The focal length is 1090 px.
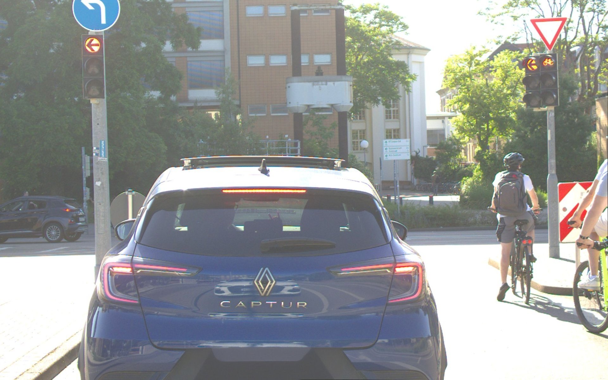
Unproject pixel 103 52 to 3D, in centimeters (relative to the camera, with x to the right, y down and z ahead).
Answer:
(-991, -660, 5407)

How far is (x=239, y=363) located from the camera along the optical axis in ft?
15.9

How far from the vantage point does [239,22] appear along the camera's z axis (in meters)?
79.5

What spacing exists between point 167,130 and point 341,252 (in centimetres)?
5700

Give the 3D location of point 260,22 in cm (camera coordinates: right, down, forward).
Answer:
(-306, -1193, 7944)

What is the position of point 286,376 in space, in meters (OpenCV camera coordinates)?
(-0.07, 0.85, 4.90)

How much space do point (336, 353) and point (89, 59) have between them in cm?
4851

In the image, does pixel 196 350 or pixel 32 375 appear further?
pixel 32 375

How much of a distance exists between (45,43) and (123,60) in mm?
4831

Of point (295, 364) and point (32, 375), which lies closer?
point (295, 364)

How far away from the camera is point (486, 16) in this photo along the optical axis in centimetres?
6832

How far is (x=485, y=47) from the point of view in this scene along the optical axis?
236 feet

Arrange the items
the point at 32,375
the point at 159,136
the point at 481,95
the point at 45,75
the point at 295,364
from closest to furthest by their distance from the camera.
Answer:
the point at 295,364 < the point at 32,375 < the point at 45,75 < the point at 159,136 < the point at 481,95

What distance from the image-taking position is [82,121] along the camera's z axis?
5125 cm

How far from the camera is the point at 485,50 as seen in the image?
79701 millimetres

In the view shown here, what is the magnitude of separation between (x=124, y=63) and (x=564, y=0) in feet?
102

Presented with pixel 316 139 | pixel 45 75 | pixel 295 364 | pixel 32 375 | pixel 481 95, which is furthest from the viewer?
pixel 481 95

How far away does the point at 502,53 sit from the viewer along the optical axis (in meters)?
71.0

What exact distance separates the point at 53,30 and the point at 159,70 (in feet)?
21.8

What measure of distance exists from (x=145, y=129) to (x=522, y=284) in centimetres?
4298

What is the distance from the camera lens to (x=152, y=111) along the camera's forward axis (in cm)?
5303

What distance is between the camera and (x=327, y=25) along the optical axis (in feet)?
261

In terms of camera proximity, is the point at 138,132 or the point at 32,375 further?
the point at 138,132
